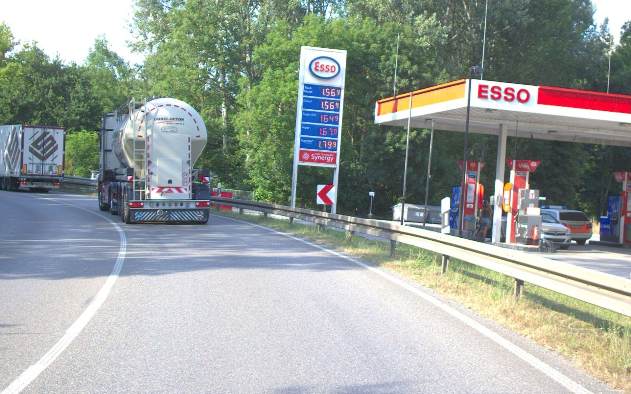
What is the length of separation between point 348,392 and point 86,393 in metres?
1.86

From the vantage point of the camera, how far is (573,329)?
37.6ft

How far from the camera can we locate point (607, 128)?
4398cm

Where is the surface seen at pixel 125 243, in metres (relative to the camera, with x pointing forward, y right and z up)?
(24.33, -4.07, -1.09)

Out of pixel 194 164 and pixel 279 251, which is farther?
pixel 194 164

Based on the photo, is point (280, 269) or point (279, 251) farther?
point (279, 251)

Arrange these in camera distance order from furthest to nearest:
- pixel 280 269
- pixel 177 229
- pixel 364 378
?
pixel 177 229 > pixel 280 269 > pixel 364 378

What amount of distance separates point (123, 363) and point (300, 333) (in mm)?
2309

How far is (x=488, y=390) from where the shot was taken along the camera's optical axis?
8183 millimetres

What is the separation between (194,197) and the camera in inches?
1306

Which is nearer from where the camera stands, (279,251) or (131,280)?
(131,280)

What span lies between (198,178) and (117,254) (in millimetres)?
12083

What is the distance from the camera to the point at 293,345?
10.2m

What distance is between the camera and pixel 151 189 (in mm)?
32879

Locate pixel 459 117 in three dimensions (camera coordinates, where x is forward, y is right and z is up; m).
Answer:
(42.44, 5.51, 2.84)

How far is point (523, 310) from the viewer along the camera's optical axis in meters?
12.8

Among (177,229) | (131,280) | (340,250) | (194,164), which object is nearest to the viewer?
(131,280)

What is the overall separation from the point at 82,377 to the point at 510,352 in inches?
150

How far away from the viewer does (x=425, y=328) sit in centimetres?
1148

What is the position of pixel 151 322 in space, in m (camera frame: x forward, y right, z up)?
(11.71, -1.69, -1.34)

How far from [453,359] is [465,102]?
97.0ft

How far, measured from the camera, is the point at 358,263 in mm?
19837

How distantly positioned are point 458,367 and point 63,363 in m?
3.21
